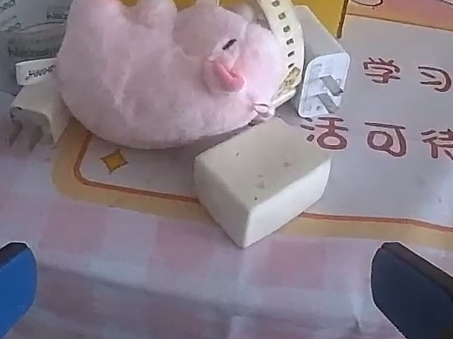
If objects are stored in an array ordered by image column, with index 0 at the left, which gets index 0: the plush toy @ column 145, row 73 or the white sponge @ column 263, row 176?
Answer:
The plush toy.
Sweeping the gripper from the image's left edge toward its right edge, which object does it meet first, the plush toy @ column 145, row 73 or the white sponge @ column 263, row 176?
Answer:
The plush toy.
